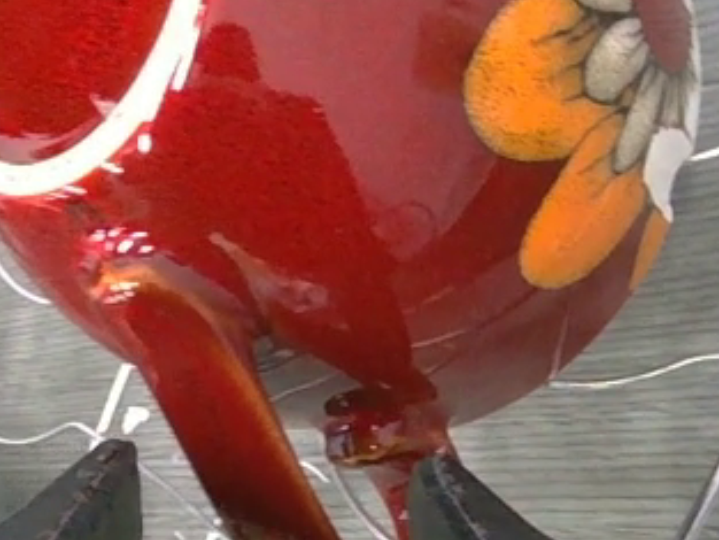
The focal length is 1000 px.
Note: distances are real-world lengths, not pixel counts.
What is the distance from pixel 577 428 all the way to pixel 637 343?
0.072 ft

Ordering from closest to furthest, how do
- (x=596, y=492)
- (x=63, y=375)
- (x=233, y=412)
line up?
1. (x=233, y=412)
2. (x=596, y=492)
3. (x=63, y=375)

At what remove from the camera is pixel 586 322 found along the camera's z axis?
0.141 meters

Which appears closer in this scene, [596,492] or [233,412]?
[233,412]

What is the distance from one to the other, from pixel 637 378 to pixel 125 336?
0.123 metres

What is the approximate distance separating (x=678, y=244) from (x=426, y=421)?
9.5 centimetres

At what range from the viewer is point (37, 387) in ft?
1.009

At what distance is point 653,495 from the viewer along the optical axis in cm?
20.3

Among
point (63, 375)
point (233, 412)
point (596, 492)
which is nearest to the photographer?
point (233, 412)

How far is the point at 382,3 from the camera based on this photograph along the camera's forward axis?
113 mm

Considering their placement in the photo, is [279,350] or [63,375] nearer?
[279,350]

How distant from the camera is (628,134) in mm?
129

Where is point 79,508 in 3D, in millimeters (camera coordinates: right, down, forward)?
(-33, 28, 113)

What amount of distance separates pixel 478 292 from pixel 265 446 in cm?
3.2

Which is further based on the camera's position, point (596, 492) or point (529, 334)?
point (596, 492)

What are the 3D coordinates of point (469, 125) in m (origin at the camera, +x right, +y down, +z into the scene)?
(0.012, -0.016, 0.117)

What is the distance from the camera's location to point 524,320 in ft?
0.428

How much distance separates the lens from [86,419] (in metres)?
0.293

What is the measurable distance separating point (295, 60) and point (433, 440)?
57 mm

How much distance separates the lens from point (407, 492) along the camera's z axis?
14.2cm

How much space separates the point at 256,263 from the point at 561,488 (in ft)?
0.399

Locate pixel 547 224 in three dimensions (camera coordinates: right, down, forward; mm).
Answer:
(23, -5, 124)

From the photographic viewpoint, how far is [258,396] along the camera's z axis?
12.0cm
